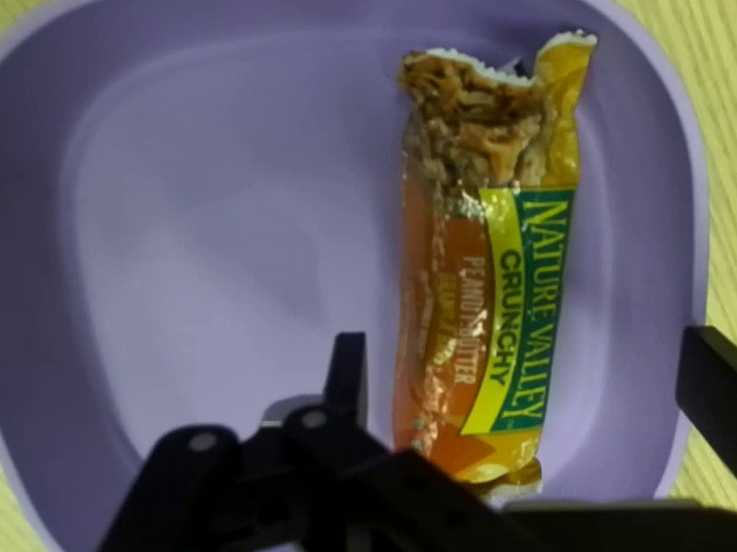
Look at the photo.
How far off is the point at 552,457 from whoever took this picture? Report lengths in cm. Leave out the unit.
20.7

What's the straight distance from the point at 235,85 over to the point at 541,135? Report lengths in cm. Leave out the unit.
8.0

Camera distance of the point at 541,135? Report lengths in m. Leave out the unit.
0.149

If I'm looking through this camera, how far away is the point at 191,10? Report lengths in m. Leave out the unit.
0.153

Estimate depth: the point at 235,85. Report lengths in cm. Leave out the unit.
17.2

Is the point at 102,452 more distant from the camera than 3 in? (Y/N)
Y

